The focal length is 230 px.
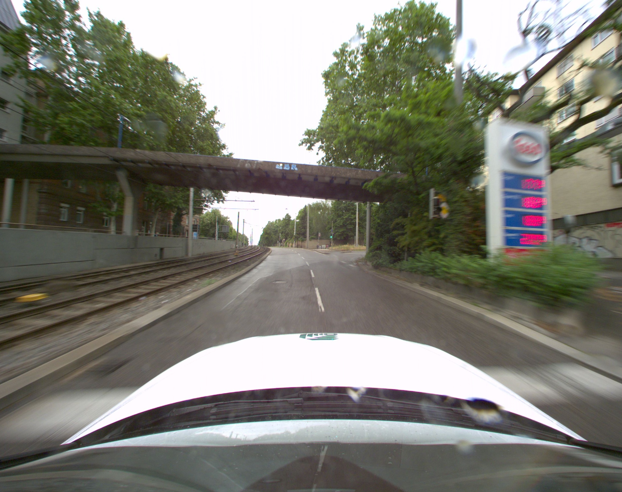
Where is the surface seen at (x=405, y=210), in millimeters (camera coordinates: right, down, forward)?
(4687, -1768, 12048)

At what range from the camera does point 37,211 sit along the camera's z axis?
24586 mm

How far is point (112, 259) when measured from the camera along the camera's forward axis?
1415 cm

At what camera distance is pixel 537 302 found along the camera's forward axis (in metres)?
4.30

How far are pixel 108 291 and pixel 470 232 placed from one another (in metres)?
12.2

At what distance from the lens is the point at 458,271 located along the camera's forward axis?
6.01m

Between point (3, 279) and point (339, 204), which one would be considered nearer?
point (3, 279)

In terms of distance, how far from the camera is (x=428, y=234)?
893cm

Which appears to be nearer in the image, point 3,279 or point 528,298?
point 528,298

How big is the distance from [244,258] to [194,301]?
17705 mm

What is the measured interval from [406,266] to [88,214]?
38.2 m

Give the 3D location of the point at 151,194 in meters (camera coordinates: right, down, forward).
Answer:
(-21.54, -6.52, 30.66)

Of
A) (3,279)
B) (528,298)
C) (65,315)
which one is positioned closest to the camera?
(528,298)

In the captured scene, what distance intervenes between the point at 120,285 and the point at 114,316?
475cm

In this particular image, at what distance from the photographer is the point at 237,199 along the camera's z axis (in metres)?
24.1

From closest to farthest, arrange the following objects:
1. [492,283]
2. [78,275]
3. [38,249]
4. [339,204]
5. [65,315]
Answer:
[492,283]
[65,315]
[38,249]
[78,275]
[339,204]

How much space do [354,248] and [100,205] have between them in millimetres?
34794

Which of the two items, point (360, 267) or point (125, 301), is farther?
point (360, 267)

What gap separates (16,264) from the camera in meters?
9.38

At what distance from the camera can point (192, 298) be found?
639 centimetres

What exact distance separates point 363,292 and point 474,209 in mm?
4664

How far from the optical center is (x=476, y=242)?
7.49 meters

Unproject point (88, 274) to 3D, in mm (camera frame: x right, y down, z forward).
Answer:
(-11195, 1476, 11477)
